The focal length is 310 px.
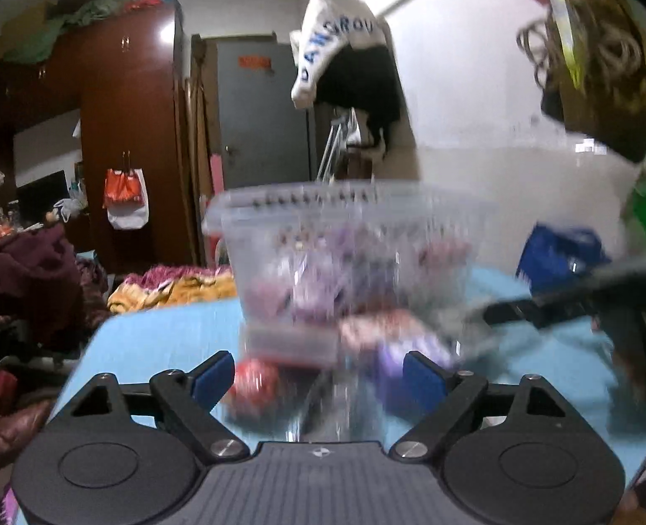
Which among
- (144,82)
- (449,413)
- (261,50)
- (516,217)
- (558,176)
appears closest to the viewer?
(449,413)

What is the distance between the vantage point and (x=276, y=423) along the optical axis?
0.189 meters

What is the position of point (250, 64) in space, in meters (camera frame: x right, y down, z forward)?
(-0.589, -1.669, 2.183)

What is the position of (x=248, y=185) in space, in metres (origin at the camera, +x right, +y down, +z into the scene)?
(-0.626, -0.652, 2.523)

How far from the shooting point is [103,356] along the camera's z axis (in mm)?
248

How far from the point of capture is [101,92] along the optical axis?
63.01 inches

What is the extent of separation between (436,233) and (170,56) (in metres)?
2.394

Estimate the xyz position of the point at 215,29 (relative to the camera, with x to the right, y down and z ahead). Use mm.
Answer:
(-957, -2149, 2127)

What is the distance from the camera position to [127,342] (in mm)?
277

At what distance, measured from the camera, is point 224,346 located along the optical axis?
27.4 cm

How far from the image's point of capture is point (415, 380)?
4.74 inches

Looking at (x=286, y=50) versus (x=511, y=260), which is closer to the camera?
(x=511, y=260)

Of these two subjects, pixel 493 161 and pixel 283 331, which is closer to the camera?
pixel 283 331

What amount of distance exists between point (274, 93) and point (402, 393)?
2665 millimetres

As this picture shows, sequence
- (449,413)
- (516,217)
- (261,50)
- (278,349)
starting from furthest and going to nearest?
1. (261,50)
2. (516,217)
3. (278,349)
4. (449,413)

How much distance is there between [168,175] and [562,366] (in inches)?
91.88

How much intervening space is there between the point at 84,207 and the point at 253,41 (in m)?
1.934

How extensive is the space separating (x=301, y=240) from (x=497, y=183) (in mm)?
838

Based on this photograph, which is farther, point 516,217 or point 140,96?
point 140,96

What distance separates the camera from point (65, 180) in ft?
6.293

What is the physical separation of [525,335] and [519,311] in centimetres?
10.8

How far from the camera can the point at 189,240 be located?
218.9 centimetres

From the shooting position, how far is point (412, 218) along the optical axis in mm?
241
